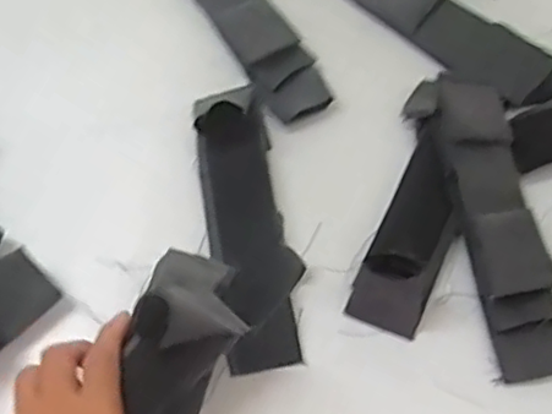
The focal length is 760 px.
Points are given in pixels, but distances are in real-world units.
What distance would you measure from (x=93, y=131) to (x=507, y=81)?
0.35 metres

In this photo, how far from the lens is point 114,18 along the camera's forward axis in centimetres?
64.9

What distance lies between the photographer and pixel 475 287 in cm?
46.6

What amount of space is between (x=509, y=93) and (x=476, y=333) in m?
0.17

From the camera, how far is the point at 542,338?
44.9 cm

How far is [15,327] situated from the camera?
18.12 inches

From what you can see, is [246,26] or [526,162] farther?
[246,26]

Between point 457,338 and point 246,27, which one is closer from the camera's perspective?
point 457,338

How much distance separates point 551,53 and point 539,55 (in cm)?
2.3

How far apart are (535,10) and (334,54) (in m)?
0.16

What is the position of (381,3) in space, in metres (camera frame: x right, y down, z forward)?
(0.079, -0.154, 0.569)

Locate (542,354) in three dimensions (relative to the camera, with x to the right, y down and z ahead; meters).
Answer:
(0.160, 0.088, 0.447)

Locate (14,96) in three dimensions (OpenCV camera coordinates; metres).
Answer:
(-0.216, -0.091, 0.636)

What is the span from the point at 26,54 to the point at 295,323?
0.34 metres

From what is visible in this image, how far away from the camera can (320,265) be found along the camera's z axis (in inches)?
18.99

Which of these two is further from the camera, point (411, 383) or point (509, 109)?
point (509, 109)

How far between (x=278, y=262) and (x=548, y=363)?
17.5 cm

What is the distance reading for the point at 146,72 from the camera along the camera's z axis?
662 mm

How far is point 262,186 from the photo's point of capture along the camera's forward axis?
49.6 cm

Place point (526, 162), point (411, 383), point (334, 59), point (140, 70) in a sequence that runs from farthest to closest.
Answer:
point (140, 70), point (334, 59), point (526, 162), point (411, 383)

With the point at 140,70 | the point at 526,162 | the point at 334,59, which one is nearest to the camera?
the point at 526,162

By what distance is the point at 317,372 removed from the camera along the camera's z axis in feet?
1.50

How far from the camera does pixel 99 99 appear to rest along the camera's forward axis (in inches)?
25.85
